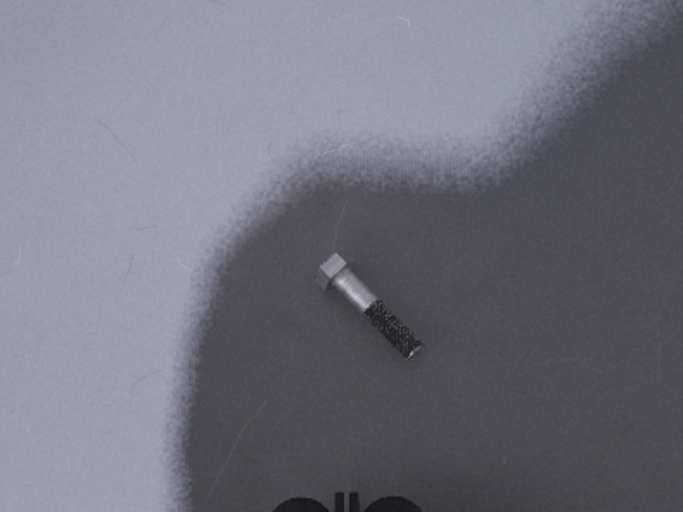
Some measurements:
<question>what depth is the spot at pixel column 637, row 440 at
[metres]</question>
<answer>0.153 m.</answer>
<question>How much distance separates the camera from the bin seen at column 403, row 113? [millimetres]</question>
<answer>173 mm.</answer>
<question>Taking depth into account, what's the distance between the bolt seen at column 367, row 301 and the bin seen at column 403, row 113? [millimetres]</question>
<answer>36 mm.</answer>
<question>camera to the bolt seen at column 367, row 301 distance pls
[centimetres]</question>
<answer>15.8 cm.</answer>
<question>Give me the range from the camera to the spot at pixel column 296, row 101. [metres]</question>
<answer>0.176 m.</answer>
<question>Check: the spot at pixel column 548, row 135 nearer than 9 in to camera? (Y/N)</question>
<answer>Y.</answer>
